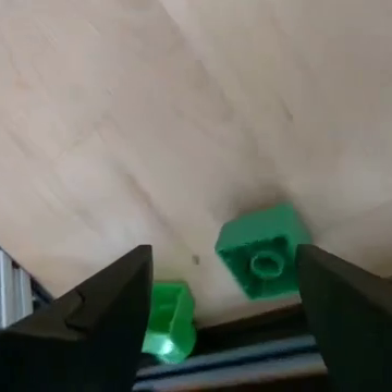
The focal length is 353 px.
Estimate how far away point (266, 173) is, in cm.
14.2
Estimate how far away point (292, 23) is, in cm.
11.0
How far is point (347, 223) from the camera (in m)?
0.143
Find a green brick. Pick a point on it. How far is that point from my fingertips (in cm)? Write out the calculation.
Where the fingertips would meet: at (223, 258), depth ~ 10.9 cm
Green brick: at (264, 249), depth ~ 13.8 cm
Ahead = object depth - fingertip depth = 13.8 - 10.9 = 2.9 cm
Right of the fingertips ~ 1.8 cm
Down from the fingertips ~ 0.2 cm
Straight-line distance = sqrt(ahead**2 + right**2 + down**2) = sqrt(2.9**2 + 1.8**2 + 0.2**2) = 3.4 cm
